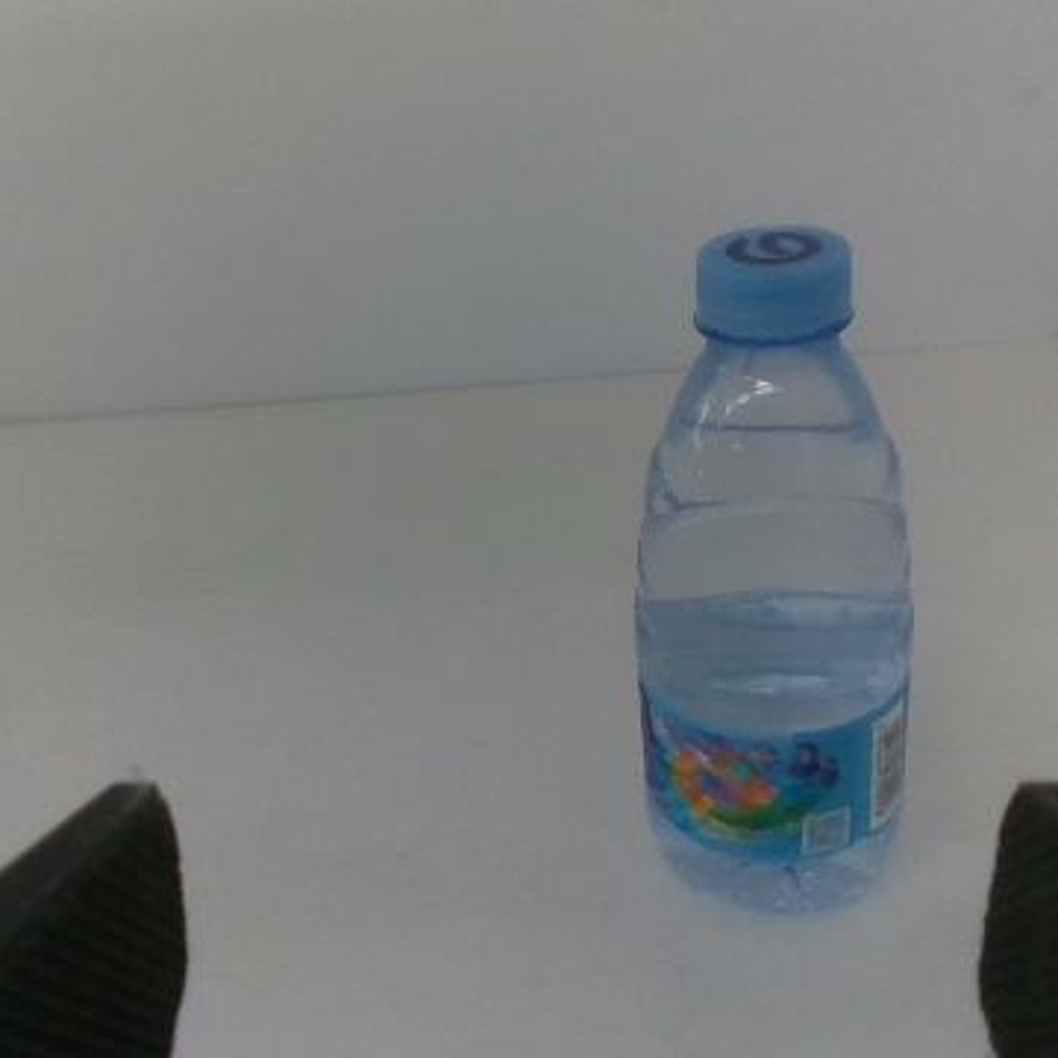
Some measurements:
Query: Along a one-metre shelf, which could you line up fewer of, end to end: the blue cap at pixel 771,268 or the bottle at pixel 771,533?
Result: the bottle
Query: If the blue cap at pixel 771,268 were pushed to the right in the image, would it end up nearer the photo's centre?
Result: no
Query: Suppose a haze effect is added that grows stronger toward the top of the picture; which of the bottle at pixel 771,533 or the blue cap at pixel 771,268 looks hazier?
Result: the blue cap
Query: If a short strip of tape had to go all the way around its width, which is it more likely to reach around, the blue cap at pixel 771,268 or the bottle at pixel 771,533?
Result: the blue cap
